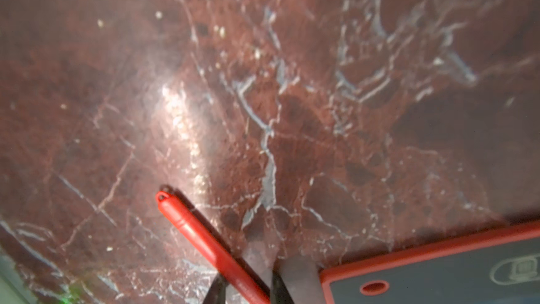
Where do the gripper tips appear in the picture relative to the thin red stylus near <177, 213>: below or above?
In the picture, the gripper tips are below the thin red stylus near <177, 213>.
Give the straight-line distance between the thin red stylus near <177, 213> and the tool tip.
1.8 inches in a straight line.
